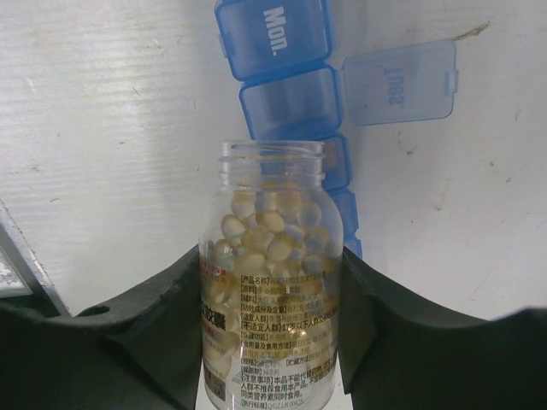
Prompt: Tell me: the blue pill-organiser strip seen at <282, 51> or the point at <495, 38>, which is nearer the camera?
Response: That would be the blue pill-organiser strip seen at <282, 51>.

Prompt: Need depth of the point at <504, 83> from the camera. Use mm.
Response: Somewhere near 154 mm.

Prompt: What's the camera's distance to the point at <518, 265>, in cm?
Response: Maybe 21.9 cm.

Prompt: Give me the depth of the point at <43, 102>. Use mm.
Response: Roughly 146 mm from the viewpoint.

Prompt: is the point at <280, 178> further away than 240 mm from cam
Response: No.

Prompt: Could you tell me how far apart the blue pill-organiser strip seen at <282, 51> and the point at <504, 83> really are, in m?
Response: It comes to 0.110 m.

